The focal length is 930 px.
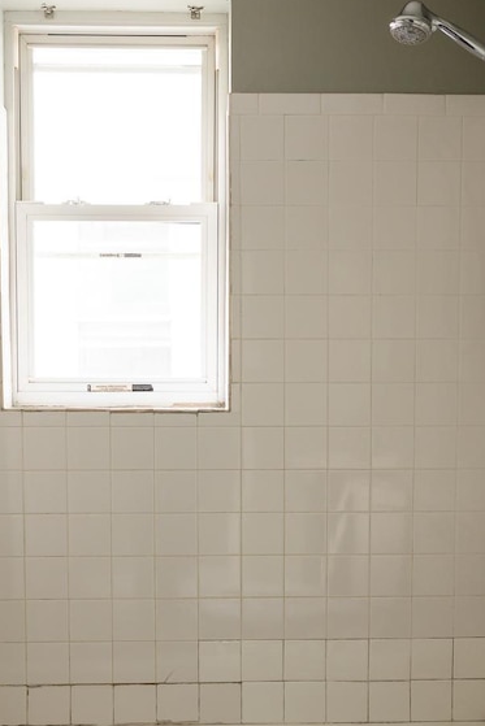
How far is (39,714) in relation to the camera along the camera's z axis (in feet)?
7.77

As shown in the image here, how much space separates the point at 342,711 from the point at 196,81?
177cm

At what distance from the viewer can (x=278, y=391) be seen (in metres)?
2.43

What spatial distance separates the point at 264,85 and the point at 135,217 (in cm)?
48

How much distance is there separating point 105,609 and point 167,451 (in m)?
0.45

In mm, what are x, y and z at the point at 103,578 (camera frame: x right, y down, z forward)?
(-366, 567, 2391)

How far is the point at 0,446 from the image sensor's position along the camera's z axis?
7.81 ft

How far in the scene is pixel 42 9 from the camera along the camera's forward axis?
257 centimetres

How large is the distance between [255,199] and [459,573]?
3.68 feet

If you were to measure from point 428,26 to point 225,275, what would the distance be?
79 centimetres

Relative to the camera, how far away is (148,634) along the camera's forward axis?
7.86 feet

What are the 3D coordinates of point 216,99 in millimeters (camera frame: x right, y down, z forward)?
(-74, -724, 2639)

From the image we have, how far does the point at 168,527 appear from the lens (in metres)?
2.40

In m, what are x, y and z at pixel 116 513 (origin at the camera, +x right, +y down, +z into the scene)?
(-0.33, 0.39, 2.40)

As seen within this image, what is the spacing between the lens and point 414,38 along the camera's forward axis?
209 cm

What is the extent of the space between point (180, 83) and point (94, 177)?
13.9 inches

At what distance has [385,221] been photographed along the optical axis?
2453 millimetres

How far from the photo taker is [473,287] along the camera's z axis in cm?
246
